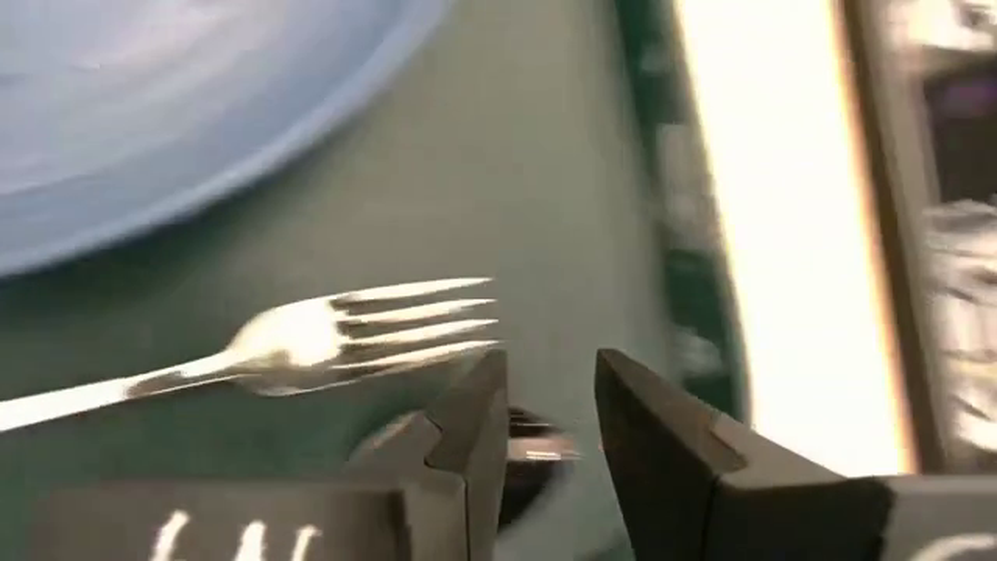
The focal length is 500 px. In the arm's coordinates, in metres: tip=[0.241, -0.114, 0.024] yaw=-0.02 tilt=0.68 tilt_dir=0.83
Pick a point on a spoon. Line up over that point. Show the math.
Spoon: pixel (533, 446)
Going straight down, the gripper lands at: (477, 363)
Offset right in the picture ≈ 0.007 m
Offset up in the picture ≈ -0.021 m
Picture right, in the arm's axes = (cos(yaw), sin(yaw)) = (cos(-0.02), sin(-0.02)) = (1.000, -0.020)
Picture up, in the arm's axes = (-sin(yaw), cos(yaw)) = (0.020, 1.000)
Move = offset right × picture right + offset up × picture up = 0.007 × (1.000, -0.020) + (-0.021) × (0.020, 1.000) = (0.007, -0.021) m
Target = tip + move = (0.241, -0.114) + (0.007, -0.021) = (0.248, -0.135) m
Length of the move = √(0.007² + (-0.021)²) = 0.022 m
Lined up to begin with (within 0.02 m)? 0.022 ≥ 0.02, so no
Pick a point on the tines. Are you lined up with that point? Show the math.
Tines: pixel (391, 318)
Going straight down, the gripper lands at: (477, 363)
Offset right in the picture ≈ -0.024 m
Offset up in the picture ≈ 0.012 m
Picture right, in the arm's axes = (cos(yaw), sin(yaw)) = (cos(-0.02), sin(-0.02)) = (1.000, -0.020)
Picture up, in the arm's axes = (-sin(yaw), cos(yaw)) = (0.020, 1.000)
Move = offset right × picture right + offset up × picture up = -0.024 × (1.000, -0.020) + 0.012 × (0.020, 1.000) = (-0.024, 0.012) m
Target = tip + move = (0.241, -0.114) + (-0.024, 0.012) = (0.217, -0.102) m
Length of the move = √((-0.024)² + 0.012²) = 0.027 m
Lined up (within 0.02 m)? 0.027 ≥ 0.02, so no
